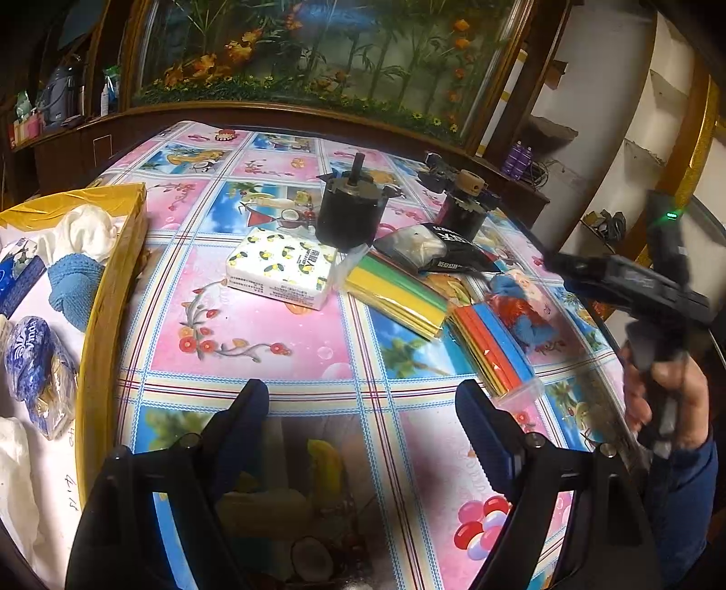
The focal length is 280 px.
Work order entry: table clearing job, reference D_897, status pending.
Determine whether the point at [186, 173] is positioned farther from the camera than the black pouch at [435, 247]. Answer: yes
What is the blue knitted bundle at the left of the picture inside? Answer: A box with yellow edges
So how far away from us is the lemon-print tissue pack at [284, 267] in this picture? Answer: The lemon-print tissue pack at [284, 267] lies at roughly 7.2 in from the camera.
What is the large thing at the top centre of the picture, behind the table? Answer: A panel decorated with plants and orange fish
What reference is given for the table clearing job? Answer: The table clearing job has the reference D_897.
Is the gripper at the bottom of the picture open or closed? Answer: Open
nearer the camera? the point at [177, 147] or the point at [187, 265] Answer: The nearer to the camera, of the point at [177, 147] and the point at [187, 265], is the point at [187, 265].
